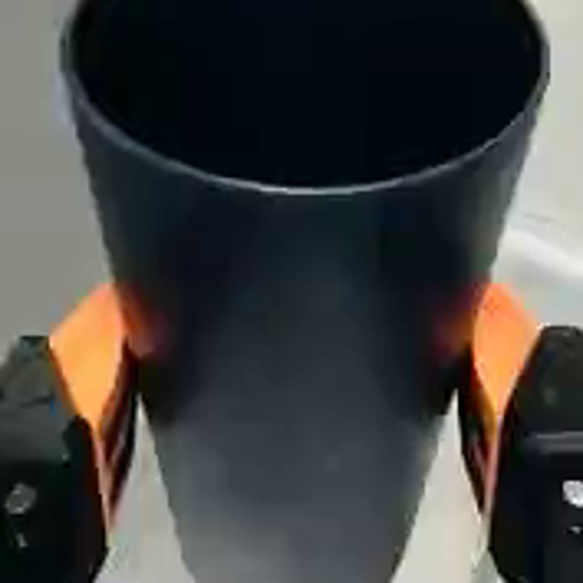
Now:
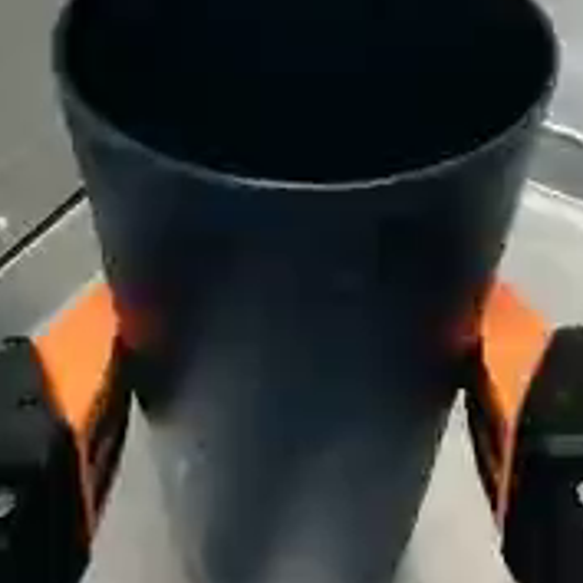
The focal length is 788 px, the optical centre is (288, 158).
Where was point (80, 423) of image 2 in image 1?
on the gripper
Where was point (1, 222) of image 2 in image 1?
hidden
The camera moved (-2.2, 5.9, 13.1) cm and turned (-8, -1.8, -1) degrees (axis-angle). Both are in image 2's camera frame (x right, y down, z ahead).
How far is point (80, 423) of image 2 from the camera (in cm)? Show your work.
In image 1: it moves with the camera, so can't triangulate
Depth by eye ≈ 14.1 cm
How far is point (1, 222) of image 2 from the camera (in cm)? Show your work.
In image 1: hidden, so can't triangulate
Depth by eye ≈ 28.0 cm
